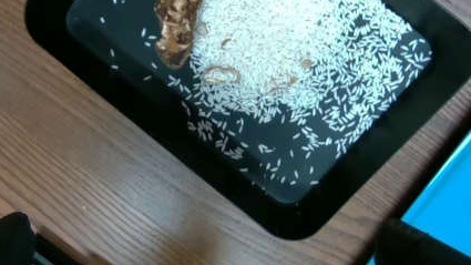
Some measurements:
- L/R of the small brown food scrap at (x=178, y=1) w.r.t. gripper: left
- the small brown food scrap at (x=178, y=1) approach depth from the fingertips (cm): 19
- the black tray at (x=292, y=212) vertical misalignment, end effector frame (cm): down by 13
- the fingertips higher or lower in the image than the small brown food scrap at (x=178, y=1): lower
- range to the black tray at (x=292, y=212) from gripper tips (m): 0.21
